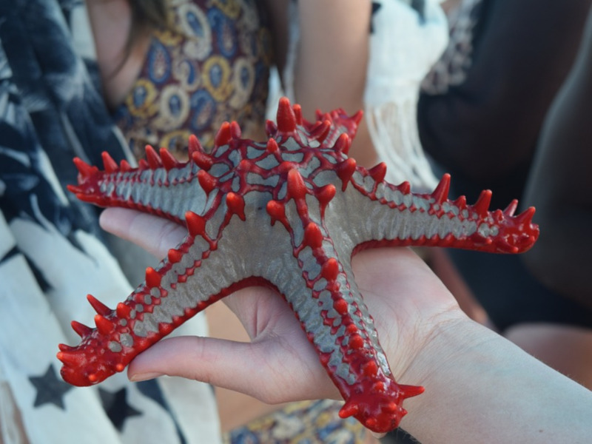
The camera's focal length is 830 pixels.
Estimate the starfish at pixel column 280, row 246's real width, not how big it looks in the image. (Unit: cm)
about 22.0 centimeters
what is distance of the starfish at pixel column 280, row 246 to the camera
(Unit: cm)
about 40.1 centimeters
